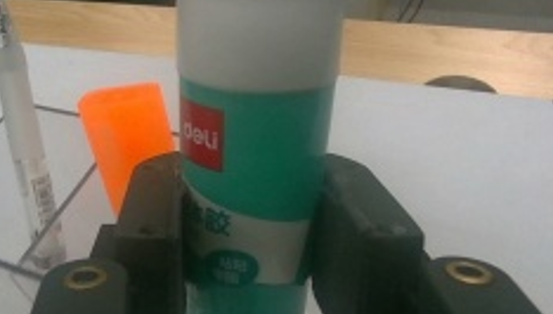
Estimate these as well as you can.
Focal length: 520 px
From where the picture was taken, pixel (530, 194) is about 27.1 centimetres away.
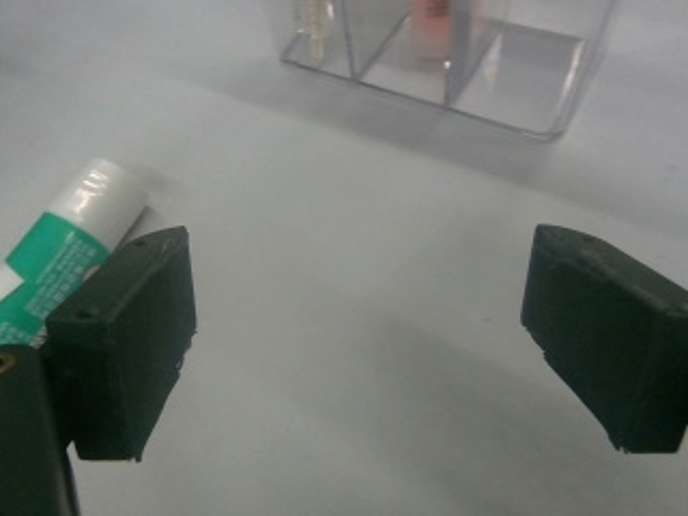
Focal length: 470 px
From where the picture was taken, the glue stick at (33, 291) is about 14.1 centimetres away.
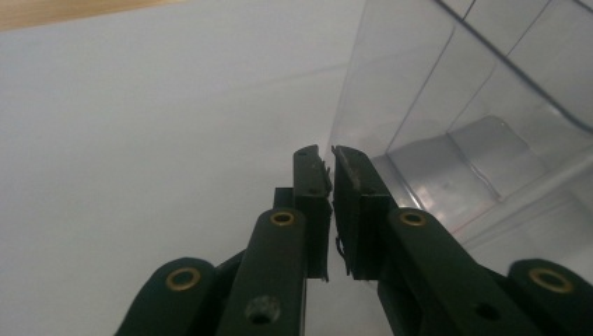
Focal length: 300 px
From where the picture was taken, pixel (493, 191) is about 16.0 centimetres away.
